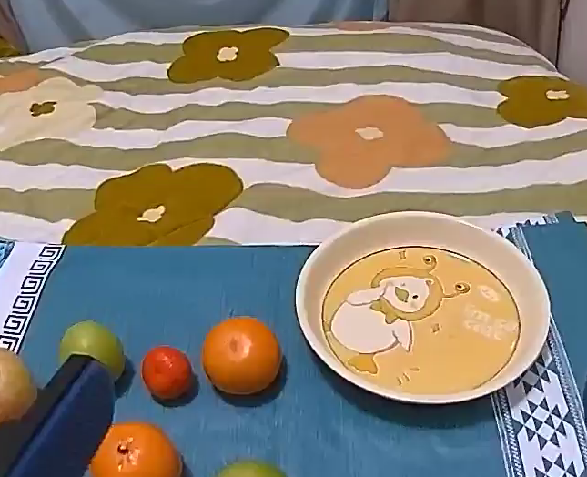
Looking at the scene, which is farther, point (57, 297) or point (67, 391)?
point (57, 297)

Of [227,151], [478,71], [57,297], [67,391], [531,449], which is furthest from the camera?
[478,71]

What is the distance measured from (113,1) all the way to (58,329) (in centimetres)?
142.1

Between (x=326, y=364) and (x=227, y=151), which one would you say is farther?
(x=227, y=151)

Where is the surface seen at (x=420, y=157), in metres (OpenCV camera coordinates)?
(0.218, -0.140, 0.943)

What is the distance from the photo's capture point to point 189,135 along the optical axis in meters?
1.03

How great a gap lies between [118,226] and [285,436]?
0.57 meters

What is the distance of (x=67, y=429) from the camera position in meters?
0.09

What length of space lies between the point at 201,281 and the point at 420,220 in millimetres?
206

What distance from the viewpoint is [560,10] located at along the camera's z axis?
134.6 cm

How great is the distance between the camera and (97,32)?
5.363 feet

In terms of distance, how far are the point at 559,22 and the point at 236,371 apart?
4.742 feet

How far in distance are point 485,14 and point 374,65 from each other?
0.60 m

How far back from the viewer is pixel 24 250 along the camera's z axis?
545 millimetres

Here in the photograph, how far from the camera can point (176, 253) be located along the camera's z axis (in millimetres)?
535

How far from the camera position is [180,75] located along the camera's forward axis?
122.0 cm

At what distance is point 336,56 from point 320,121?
257 mm

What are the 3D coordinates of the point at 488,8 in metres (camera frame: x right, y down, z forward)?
(0.572, -0.683, 1.491)

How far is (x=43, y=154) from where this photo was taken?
1021mm

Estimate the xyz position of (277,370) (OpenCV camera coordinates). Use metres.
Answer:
(-0.013, 0.095, 0.396)

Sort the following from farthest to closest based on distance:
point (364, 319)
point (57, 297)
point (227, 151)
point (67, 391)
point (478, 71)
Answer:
point (478, 71), point (227, 151), point (57, 297), point (364, 319), point (67, 391)

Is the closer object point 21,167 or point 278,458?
point 278,458

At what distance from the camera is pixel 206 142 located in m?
1.00
